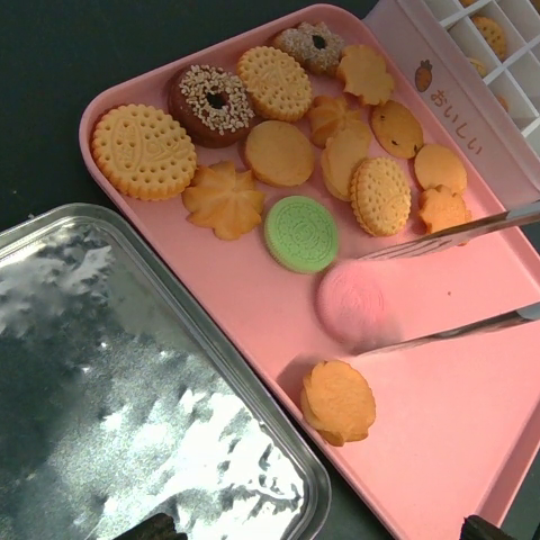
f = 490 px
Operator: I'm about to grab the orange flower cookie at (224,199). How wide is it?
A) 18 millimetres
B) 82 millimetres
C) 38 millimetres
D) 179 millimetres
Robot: C
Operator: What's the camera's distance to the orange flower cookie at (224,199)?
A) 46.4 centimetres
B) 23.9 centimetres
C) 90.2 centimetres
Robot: B
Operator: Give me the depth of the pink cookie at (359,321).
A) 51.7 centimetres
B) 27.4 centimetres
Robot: B
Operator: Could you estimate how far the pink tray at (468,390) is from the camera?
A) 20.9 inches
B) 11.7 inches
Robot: B
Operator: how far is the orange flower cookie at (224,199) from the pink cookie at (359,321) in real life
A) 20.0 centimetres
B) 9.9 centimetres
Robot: B
